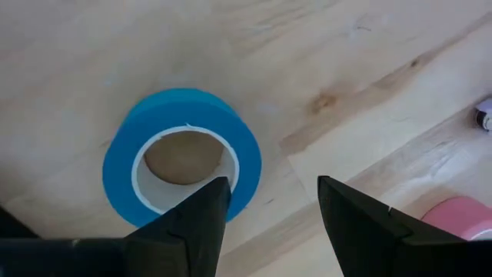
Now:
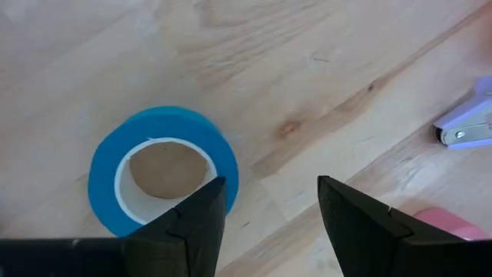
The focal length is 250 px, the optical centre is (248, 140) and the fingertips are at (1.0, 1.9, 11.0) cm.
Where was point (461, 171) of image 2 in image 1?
out of view
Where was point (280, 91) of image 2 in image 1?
[317, 61]
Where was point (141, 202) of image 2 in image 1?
[156, 189]
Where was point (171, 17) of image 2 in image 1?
out of view
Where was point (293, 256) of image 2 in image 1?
[314, 236]
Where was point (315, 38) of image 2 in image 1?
[362, 2]
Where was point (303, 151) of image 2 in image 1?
[335, 128]
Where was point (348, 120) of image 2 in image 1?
[386, 97]
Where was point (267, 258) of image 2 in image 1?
[289, 236]
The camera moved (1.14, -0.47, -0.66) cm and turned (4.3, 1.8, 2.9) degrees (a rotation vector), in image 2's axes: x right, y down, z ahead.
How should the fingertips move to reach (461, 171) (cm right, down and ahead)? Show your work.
Match in image 1: out of view, so can't triangulate
Estimated depth: about 18.4 cm
Right of the camera: about 16.0 cm
Down from the camera: about 2.3 cm
From the fingertips = (right, down, depth) - fingertips = (16.0, 2.3, 18.4) - (1.0, 1.9, 11.0) = (15.0, 0.4, 7.4) cm
Between the fingers? no
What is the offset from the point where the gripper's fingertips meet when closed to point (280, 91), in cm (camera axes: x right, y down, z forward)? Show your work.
Match in image 1: (317, 61)
Lens distortion: small
Corrected for the turn = (317, 61) rotated by (-4.3, -1.8, -2.9) degrees = (304, 79)
Shift in x = 304 - 280 = 24 px
Pixels from centre = 304 - 248 = 56 px
Depth = (focal length * move right - pixels from centre * move ahead) / shift = (250 * 1.14 - 56 * (-0.66)) / 24 = (285 - (-36.96)) / 24 = 321.96 / 24 = 13.4 cm
Right of the camera = (x - centre x) * depth / focal length = (280 - 248) * 13.4 / 250 = 1.7 cm
Down from the camera = (y - centre y) * depth / focal length = (91 - 140) * 13.4 / 250 = -2.6 cm
From the fingertips = (right, down, depth) - fingertips = (1.7, -2.6, 13.4) - (1.0, 1.9, 11.0) = (0.7, -4.5, 2.4) cm
Between the fingers? no
